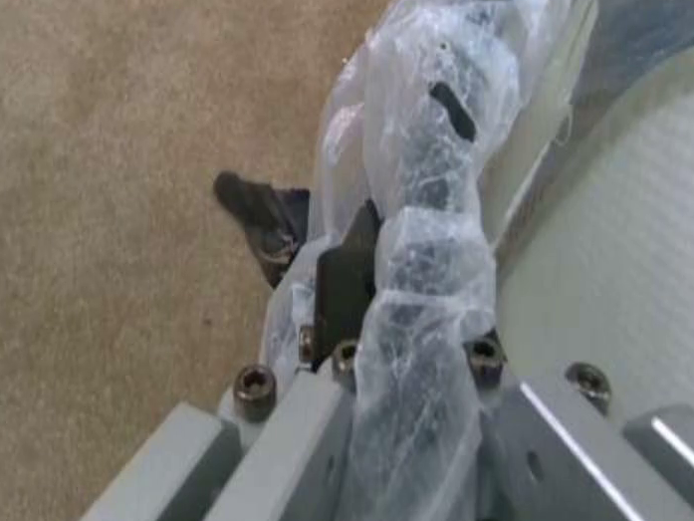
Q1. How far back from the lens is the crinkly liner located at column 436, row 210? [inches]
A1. 4.3 in

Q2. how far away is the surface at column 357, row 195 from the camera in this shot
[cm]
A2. 14.7 cm

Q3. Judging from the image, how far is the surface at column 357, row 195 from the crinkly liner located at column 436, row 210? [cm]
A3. 4.2 cm

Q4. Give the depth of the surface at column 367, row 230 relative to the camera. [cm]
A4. 13.0 cm

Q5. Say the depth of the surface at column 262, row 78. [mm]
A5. 516 mm

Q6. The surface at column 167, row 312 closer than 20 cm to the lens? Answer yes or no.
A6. No

